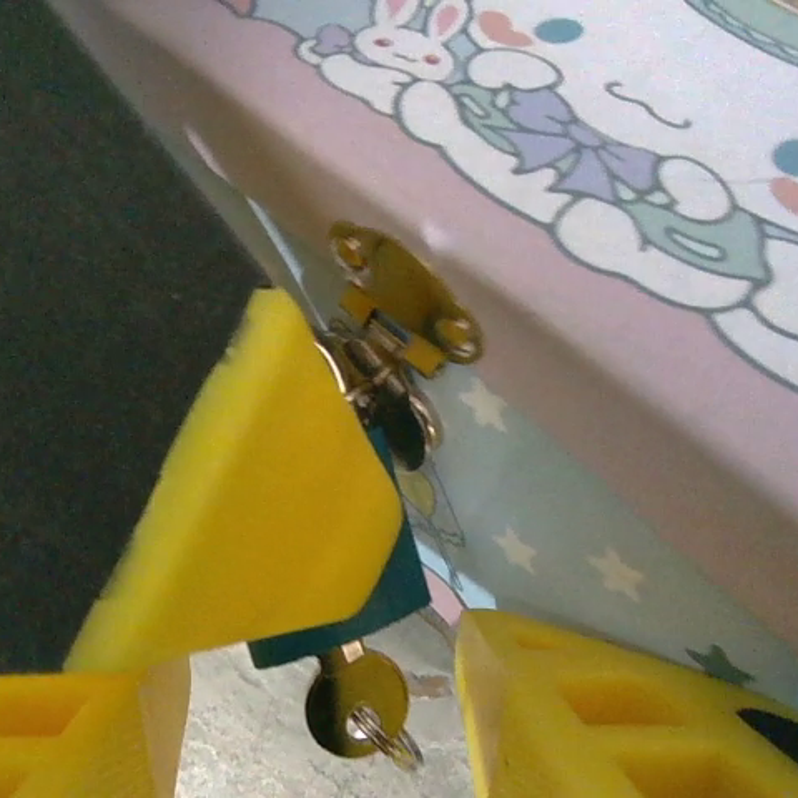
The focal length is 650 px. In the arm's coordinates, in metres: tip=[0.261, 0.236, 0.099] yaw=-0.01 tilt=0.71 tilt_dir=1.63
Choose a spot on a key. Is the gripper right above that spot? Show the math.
Key: pixel (356, 699)
Spot straight below the gripper: (323, 645)
Gap right in the image ≈ 0.004 m
Gap up in the image ≈ -0.007 m
Image right, in the arm's axes = (cos(yaw), sin(yaw)) = (cos(-0.01), sin(-0.01)) = (1.000, -0.010)
Image up, in the arm's axes = (-sin(yaw), cos(yaw)) = (0.010, 1.000)
Move = gap right × image right + gap up × image up = 0.004 × (1.000, -0.010) + (-0.007) × (0.010, 1.000) = (0.004, -0.007) m
New position = tip + move = (0.261, 0.236) + (0.004, -0.007) = (0.265, 0.229) m
Distance to move = √(0.004² + (-0.007)²) = 0.008 m
Lined up (within 0.02 m)? 0.008 < 0.02, so yes
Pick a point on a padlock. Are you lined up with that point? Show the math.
Padlock: pixel (389, 574)
Spot straight below the gripper: (323, 645)
Gap right in the image ≈ 0.009 m
Gap up in the image ≈ 0.009 m
Image right, in the arm's axes = (cos(yaw), sin(yaw)) = (cos(-0.01), sin(-0.01)) = (1.000, -0.010)
Image up, in the arm's axes = (-sin(yaw), cos(yaw)) = (0.010, 1.000)
Move = gap right × image right + gap up × image up = 0.009 × (1.000, -0.010) + 0.009 × (0.010, 1.000) = (0.009, 0.009) m
New position = tip + move = (0.261, 0.236) + (0.009, 0.009) = (0.270, 0.245) m
Distance to move = √(0.009² + 0.009²) = 0.013 m
Lined up (within 0.02 m)? 0.013 < 0.02, so yes
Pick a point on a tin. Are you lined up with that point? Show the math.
Tin: pixel (680, 416)
Spot straight below the gripper: (323, 645)
Gap right in the image ≈ 0.032 m
Gap up in the image ≈ 0.020 m
Image right, in the arm's axes = (cos(yaw), sin(yaw)) = (cos(-0.01), sin(-0.01)) = (1.000, -0.010)
Image up, in the arm's axes = (-sin(yaw), cos(yaw)) = (0.010, 1.000)
Move = gap right × image right + gap up × image up = 0.032 × (1.000, -0.010) + 0.020 × (0.010, 1.000) = (0.032, 0.020) m
New position = tip + move = (0.261, 0.236) + (0.032, 0.020) = (0.293, 0.256) m
Distance to move = √(0.032² + 0.020²) = 0.038 m
Lined up (within 0.02 m)? 0.038 ≥ 0.02, so no
